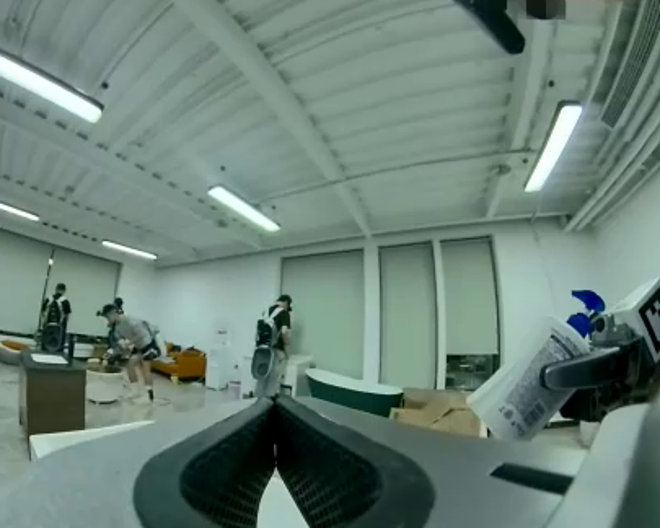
What depth would a depth sensor at the camera report for the spot at pixel (261, 116) in metres? Roughly is fine. Tell me briefly.
Its depth is about 1.8 m.

whats closer to the camera the spot at pixel (334, 67) or the spot at pixel (427, 272)
Tell me briefly.
That's the spot at pixel (334, 67).

distance the spot at pixel (334, 67) and the spot at pixel (261, 116)
(in metres) Roughly is fine. Tell me briefly.
I get 0.7 m.

I'd like the distance from the camera to the spot at pixel (175, 61). (in metres) Roughly is fine. Tell me briefly.
Maybe 1.2 m.

Estimate how far from the lens the spot at pixel (193, 75) is. (in metres) Roughly is fine. Tell me briefly.
It's 1.3 m away.

The spot at pixel (188, 398) — depth in metres? Roughly is fine. Tell me briefly.
Maybe 2.9 m.

What depth does the camera see the spot at pixel (450, 215) at in metres? Roughly is fine. Tell me briefly.
It's roughly 3.4 m from the lens.

